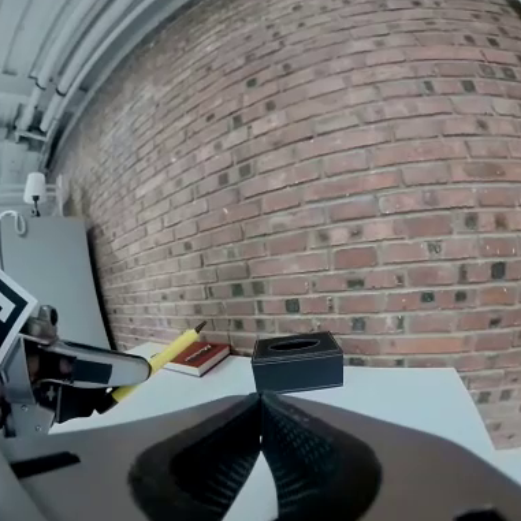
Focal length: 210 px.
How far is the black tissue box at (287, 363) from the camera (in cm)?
44.9
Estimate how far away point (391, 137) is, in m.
0.373
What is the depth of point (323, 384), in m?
0.431
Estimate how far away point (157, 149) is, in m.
0.673
